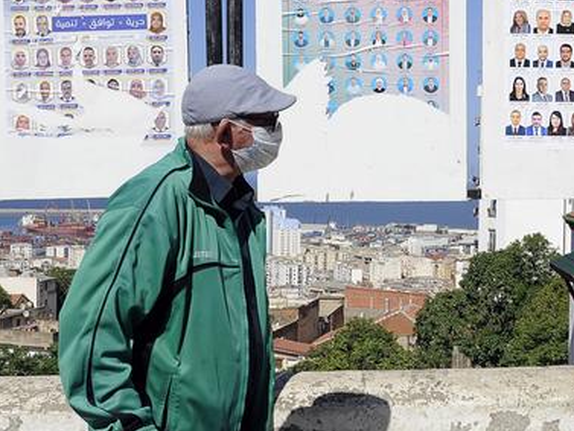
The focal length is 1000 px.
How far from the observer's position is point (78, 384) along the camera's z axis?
2.31 meters

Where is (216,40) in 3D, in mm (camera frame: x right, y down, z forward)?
(-227, -573, 3272)

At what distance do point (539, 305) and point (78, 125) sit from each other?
56919 mm

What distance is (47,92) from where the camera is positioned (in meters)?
3.51

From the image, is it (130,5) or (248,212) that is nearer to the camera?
(248,212)

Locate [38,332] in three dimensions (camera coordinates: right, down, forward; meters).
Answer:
(-18.56, 8.74, 78.24)

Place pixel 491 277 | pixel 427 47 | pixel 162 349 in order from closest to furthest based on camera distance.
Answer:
1. pixel 162 349
2. pixel 427 47
3. pixel 491 277

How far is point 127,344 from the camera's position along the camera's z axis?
232 cm

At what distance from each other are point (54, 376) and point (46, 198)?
589mm

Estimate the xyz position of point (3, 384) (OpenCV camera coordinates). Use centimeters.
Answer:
(-91, 54, 338)

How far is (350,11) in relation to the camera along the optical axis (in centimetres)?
343

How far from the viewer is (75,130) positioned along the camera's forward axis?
3.51 m

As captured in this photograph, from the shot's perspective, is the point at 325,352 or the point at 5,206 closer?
the point at 5,206

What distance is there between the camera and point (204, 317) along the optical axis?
2.43 metres

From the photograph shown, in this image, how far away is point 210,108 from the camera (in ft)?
8.19

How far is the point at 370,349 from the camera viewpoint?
65.0m

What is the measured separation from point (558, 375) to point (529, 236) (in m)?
70.3

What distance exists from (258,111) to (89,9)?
4.04ft

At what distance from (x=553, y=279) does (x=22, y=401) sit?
213 feet

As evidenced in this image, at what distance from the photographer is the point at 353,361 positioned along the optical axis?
6399cm

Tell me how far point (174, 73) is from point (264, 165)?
99 centimetres

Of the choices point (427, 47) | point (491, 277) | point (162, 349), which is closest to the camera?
point (162, 349)

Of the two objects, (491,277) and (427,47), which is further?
(491,277)
